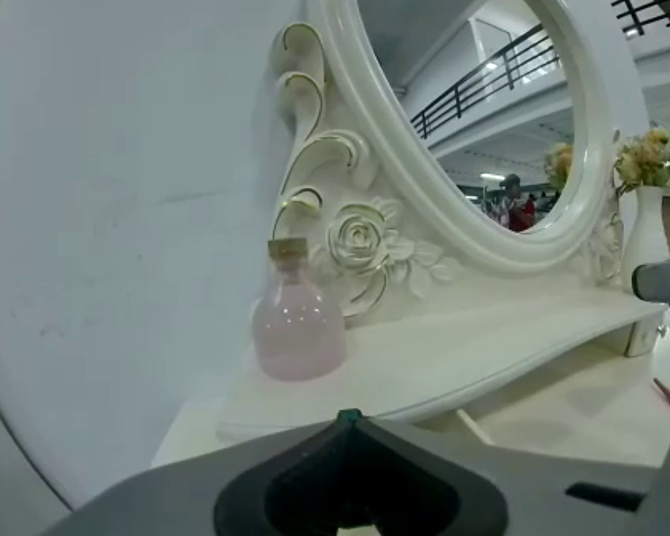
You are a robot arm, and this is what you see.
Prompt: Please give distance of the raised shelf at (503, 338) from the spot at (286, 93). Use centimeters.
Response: 31.6

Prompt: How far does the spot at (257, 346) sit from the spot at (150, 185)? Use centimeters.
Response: 23.0

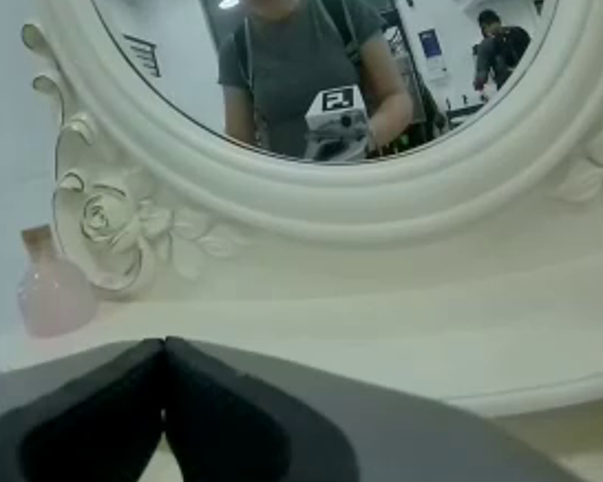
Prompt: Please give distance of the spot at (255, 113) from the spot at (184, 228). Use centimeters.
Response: 11.7

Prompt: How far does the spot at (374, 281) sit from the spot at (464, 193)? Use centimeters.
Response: 9.0

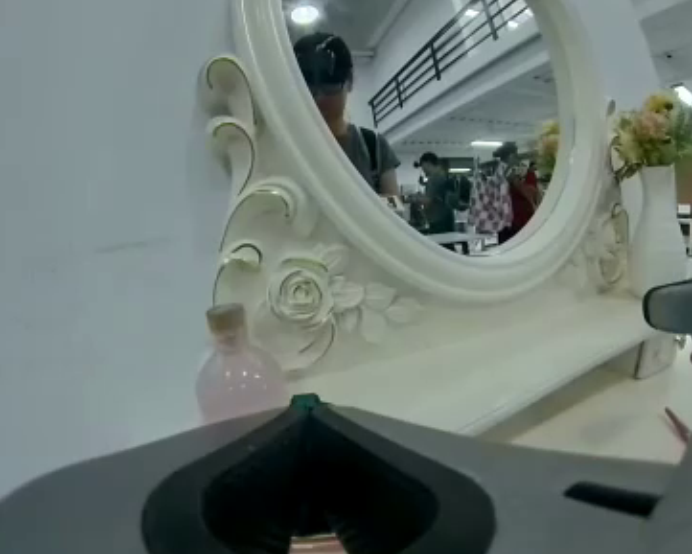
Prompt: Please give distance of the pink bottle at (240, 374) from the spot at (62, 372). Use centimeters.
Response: 26.9

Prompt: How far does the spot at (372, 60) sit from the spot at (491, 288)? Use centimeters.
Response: 678.4

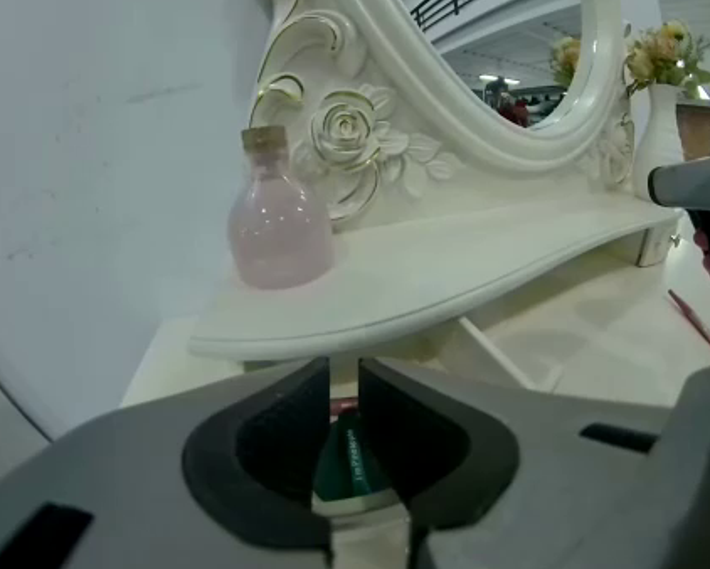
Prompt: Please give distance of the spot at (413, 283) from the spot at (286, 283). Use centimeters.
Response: 8.3

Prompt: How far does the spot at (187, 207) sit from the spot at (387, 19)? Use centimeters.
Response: 26.3

